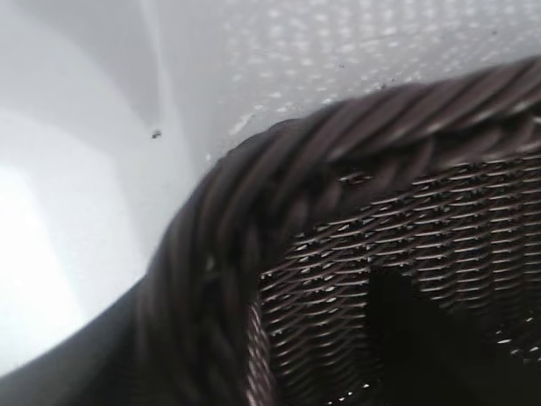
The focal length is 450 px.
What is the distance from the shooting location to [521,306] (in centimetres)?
23.6

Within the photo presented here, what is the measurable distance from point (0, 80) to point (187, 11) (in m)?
0.062

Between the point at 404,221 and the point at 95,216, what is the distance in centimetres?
12.9

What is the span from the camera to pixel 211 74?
16.0cm

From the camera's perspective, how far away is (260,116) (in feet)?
0.555

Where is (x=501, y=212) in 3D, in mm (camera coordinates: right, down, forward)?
(109, 5, 214)

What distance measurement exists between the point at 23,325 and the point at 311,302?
0.370 ft

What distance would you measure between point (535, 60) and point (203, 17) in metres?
0.144

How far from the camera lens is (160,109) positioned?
0.158m

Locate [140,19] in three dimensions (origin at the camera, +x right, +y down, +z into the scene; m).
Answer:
(-0.042, -0.060, 0.148)

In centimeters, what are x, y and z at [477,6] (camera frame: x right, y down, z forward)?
(8.3, -7.9, 18.1)

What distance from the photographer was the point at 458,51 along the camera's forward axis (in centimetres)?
18.4

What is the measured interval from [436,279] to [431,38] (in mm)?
109

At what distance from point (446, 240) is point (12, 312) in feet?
0.595

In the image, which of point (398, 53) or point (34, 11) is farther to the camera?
point (398, 53)

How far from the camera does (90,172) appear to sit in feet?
0.520

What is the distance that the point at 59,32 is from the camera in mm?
143

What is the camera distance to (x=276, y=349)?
0.203 m

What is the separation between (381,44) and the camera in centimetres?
17.4
